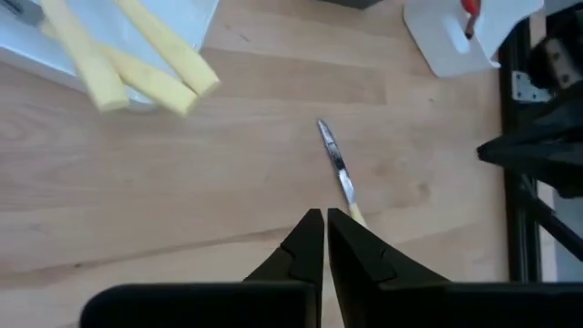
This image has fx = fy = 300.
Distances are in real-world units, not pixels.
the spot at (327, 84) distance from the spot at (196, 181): 19 cm
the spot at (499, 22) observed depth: 47 cm
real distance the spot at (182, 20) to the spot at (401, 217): 35 cm
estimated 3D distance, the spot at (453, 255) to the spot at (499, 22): 38 cm
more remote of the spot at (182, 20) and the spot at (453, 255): the spot at (453, 255)
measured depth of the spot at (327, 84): 35 cm
